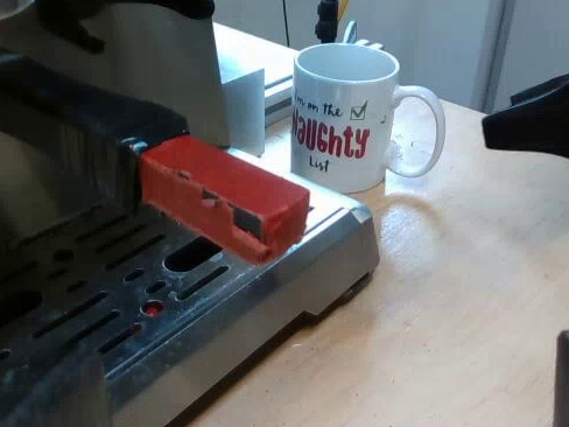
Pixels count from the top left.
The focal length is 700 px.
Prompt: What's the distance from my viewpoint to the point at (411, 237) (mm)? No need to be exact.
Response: around 512 millimetres

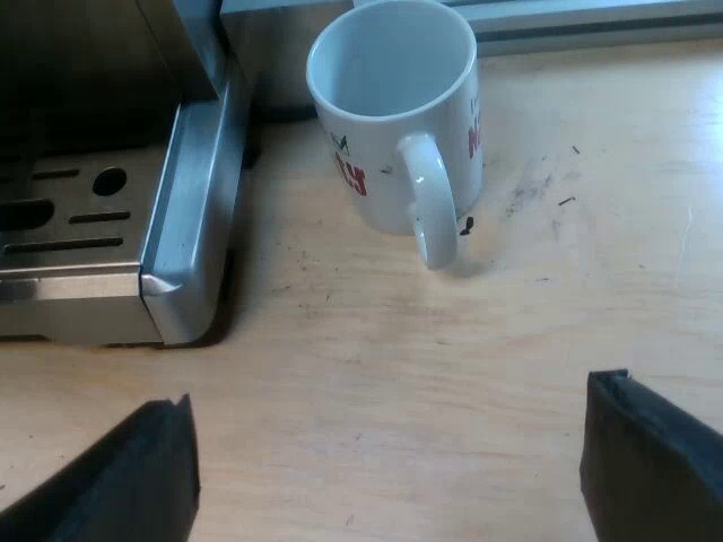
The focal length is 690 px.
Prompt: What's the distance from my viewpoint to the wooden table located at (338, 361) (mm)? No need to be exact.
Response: around 357 millimetres

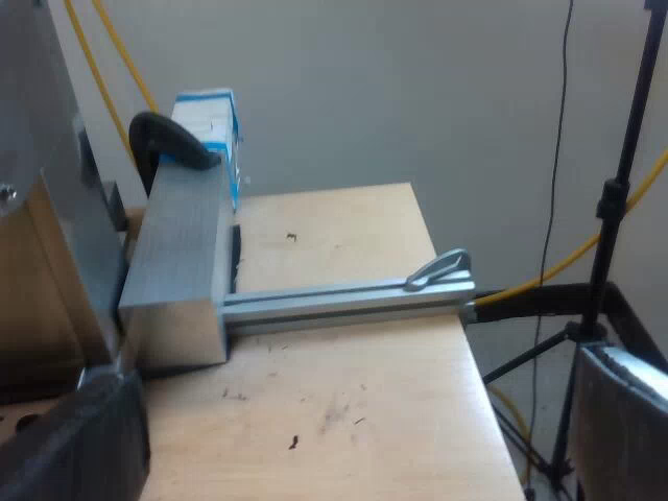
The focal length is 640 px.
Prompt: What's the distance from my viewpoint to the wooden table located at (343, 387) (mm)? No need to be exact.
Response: around 550 millimetres

